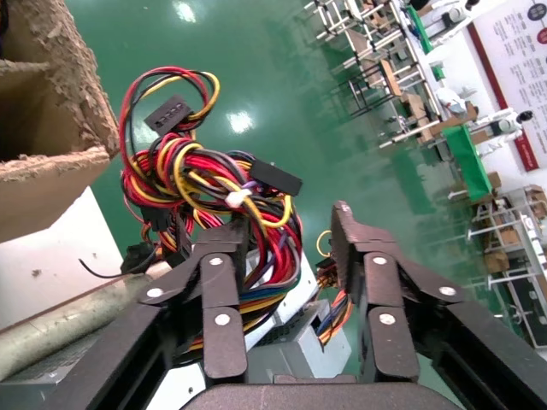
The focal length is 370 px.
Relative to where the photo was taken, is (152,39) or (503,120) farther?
(503,120)

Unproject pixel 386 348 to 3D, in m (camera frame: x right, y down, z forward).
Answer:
(0.025, 0.032, 0.082)

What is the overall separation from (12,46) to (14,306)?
0.286 meters

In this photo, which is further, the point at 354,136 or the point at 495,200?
the point at 495,200

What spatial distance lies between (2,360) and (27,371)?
19mm

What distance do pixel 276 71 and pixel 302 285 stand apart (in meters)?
2.710

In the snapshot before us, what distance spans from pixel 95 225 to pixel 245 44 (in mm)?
2394

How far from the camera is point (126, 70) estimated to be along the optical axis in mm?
1707

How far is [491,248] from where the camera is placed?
5946 mm

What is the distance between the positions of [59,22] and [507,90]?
6.794 meters

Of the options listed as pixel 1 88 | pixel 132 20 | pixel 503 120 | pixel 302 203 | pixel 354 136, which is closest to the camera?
pixel 1 88

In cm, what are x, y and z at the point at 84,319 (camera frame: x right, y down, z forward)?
(-13.9, 8.5, 26.8)

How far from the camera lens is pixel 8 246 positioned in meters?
0.422

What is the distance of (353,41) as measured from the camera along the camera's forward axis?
3.764m

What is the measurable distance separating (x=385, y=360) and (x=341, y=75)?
4.083 m

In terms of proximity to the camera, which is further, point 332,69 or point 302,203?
point 332,69

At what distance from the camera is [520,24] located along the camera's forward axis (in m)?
5.490

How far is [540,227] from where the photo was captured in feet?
18.895

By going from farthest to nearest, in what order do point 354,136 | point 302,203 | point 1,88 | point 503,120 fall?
point 503,120 → point 354,136 → point 302,203 → point 1,88

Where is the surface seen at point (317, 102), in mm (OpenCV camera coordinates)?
(382, -897, 3270)

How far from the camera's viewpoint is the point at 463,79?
5941 mm

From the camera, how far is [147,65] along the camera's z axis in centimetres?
182.3

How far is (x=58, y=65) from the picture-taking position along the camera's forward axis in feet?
0.879
